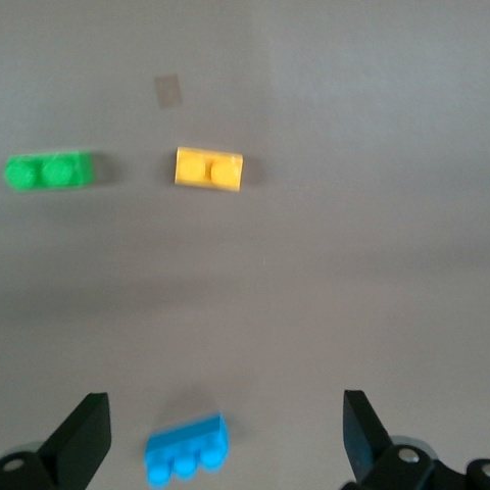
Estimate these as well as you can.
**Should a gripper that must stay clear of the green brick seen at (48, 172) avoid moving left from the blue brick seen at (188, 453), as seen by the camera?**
yes

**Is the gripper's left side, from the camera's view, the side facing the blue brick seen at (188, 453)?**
yes

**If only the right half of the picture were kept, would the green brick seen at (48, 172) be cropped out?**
yes

